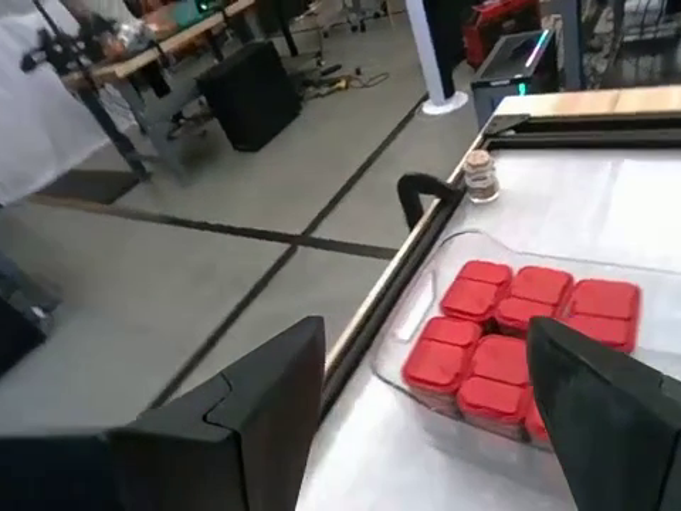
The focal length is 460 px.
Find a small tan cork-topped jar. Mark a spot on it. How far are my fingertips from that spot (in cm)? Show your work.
Where the fingertips would meet: pixel (431, 340), depth ≈ 11.0 cm
Small tan cork-topped jar: pixel (478, 168), depth ≈ 60.3 cm
Ahead = object depth − fingertip depth = 60.3 − 11.0 = 49.3 cm
Right of the fingertips ≈ 10.8 cm
Down from the fingertips ≈ -13.9 cm
Distance = √(ahead² + right² + down²) = √(49.3² + 10.8² + (-13.9)²) = 52.3 cm
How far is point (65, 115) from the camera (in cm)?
415.6
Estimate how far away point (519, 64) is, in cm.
181.9
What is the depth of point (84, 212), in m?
3.589
